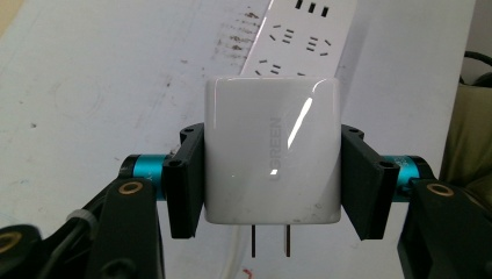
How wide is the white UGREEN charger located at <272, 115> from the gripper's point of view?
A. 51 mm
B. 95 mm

A

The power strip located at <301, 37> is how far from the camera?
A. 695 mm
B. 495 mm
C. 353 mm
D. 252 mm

D

